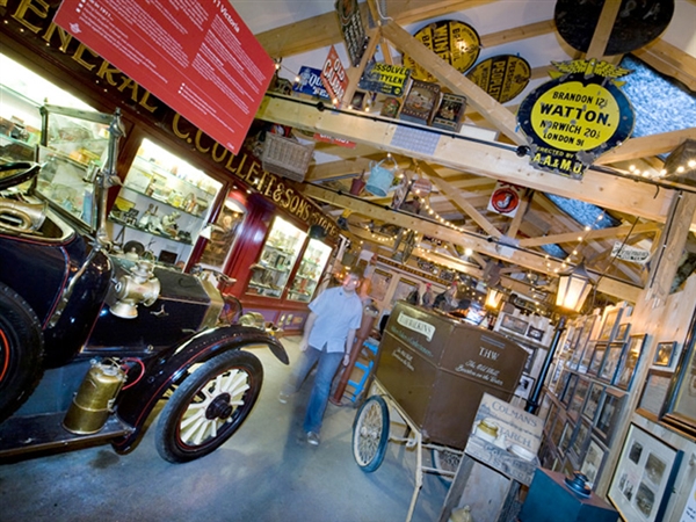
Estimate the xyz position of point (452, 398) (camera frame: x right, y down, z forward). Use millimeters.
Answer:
(1007, 1318, 3211)

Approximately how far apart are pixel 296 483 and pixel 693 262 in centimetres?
754

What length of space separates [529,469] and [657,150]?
3.67 meters

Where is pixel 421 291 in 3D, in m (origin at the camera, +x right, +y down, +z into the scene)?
(3.52, 1.47, 16.00)

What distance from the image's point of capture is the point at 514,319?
12930 millimetres

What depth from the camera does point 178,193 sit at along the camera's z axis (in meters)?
5.32

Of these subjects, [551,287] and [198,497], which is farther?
[551,287]

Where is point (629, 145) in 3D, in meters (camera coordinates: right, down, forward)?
(3.18, -1.30, 3.78)

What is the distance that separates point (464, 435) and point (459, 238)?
5.50 metres

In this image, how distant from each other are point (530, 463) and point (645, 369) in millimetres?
1357

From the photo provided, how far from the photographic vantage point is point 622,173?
12.0ft

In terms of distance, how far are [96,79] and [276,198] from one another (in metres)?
3.74

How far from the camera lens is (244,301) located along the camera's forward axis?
7.16 meters

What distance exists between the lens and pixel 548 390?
296 inches

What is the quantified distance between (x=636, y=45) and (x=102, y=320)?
5685mm

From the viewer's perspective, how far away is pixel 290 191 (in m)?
7.53

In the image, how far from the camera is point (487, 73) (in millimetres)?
5223

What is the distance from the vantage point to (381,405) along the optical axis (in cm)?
353

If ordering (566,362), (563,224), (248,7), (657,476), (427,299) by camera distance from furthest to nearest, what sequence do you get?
(427,299), (563,224), (566,362), (248,7), (657,476)

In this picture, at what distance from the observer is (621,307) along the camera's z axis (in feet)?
14.3

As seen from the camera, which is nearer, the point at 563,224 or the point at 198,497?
the point at 198,497

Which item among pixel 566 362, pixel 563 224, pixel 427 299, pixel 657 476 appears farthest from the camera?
pixel 427 299

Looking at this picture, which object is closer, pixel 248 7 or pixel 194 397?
pixel 194 397
